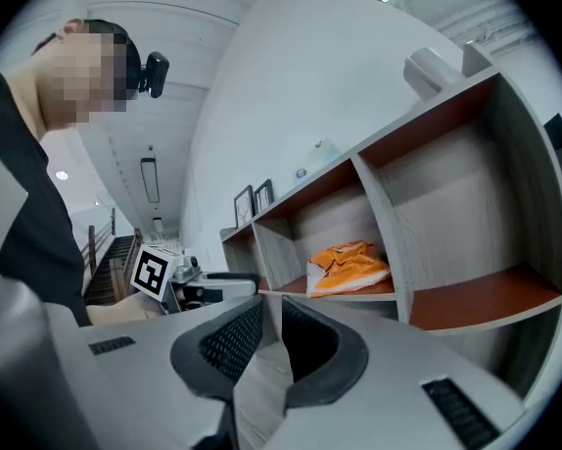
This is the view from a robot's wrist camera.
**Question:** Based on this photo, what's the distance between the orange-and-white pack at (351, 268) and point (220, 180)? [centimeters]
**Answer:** The distance is about 94.9 centimetres.

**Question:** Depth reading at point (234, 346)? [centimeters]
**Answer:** Somewhere near 7.1 centimetres.

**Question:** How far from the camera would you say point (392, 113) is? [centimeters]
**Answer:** Its depth is about 22.7 centimetres.

